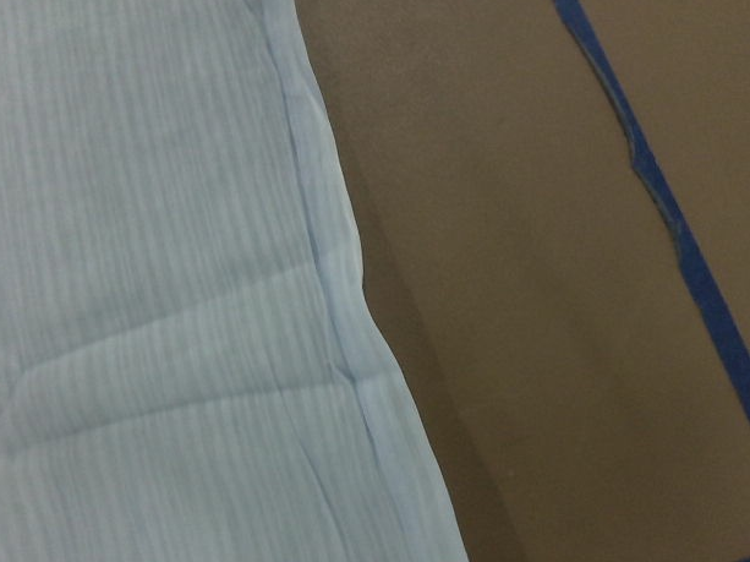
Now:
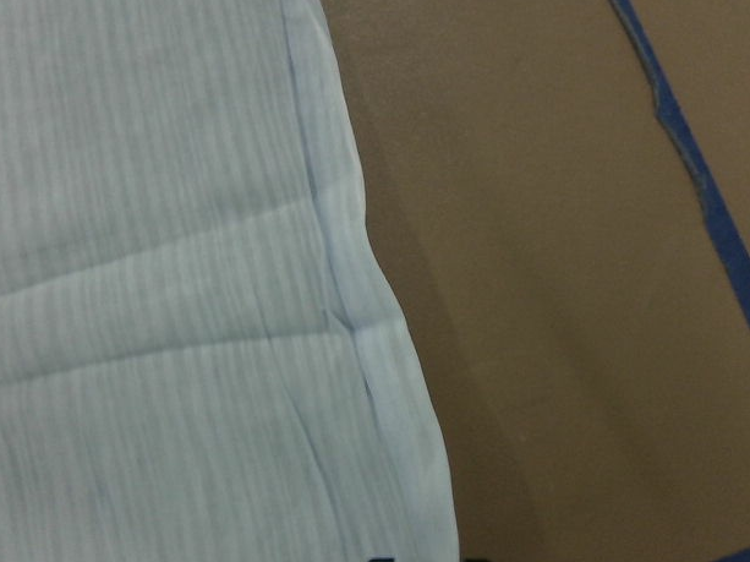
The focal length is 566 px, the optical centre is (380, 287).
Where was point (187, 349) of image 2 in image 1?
[209, 403]
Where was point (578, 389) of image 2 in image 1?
[560, 429]
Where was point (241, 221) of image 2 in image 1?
[252, 285]
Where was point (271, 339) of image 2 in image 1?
[282, 392]
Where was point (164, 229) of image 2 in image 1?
[185, 295]
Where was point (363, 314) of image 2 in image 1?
[364, 367]
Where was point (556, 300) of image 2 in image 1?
[539, 346]
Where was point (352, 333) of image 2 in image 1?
[354, 384]
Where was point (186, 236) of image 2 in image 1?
[205, 301]
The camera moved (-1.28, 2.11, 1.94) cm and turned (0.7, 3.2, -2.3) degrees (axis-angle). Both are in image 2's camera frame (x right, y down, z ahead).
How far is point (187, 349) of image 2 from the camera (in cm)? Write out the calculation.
In image 1: (209, 403)
Lens distortion: small
Corrected for the turn = (209, 403) rotated by (-0.7, -3.2, 2.3) degrees = (169, 405)
Shift in y = 405 - 349 = 56 px
Pixels from centre = 405 - 287 = 118 px
Depth = (focal length * move down - pixels from centre * move ahead) / shift = (566 * 2.11 - 118 * 1.94) / 56 = (1194.26 - 228.92) / 56 = 965.34 / 56 = 17.2 cm
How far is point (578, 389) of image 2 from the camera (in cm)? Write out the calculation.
In image 1: (560, 429)
Lens distortion: small
Corrected for the turn = (560, 429) rotated by (-0.7, -3.2, 2.3) degrees = (520, 440)
Shift in x = 520 - 578 = -58 px
Pixels from centre = 520 - 380 = 140 px
Depth = (focal length * move right - pixels from centre * move ahead) / shift = (566 * (-1.28) - 140 * 1.94) / (-58) = (-724.48 - 271.6) / (-58) = -996.08 / (-58) = 17.2 cm
